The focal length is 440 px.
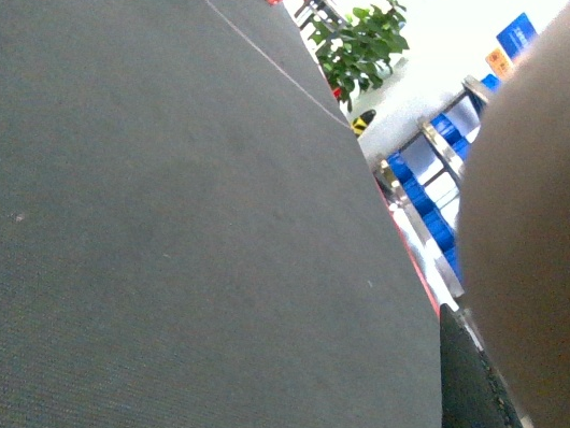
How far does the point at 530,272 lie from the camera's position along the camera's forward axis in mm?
65

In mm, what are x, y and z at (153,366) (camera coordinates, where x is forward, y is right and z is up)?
(269, -82, -96)

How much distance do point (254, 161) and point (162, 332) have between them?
0.358 metres

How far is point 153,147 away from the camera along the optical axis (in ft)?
1.433

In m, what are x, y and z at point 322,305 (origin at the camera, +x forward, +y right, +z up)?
(0.481, 0.041, -0.103)

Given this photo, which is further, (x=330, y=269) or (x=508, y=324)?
(x=330, y=269)

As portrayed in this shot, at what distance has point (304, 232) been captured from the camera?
57.6 centimetres

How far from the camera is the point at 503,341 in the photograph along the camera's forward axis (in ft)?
0.230

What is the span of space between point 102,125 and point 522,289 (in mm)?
398

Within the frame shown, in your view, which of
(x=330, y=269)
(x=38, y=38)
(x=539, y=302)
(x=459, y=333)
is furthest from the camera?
(x=330, y=269)

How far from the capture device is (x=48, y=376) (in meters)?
0.224

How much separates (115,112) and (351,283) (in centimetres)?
35.6

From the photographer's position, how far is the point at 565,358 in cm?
6.1

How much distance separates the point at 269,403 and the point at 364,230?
1.600 feet

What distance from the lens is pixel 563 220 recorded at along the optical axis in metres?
0.060

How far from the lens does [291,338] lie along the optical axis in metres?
0.396

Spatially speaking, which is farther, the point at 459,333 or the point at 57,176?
the point at 57,176

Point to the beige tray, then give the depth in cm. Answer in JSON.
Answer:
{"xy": [563, 279], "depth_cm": 6.0}
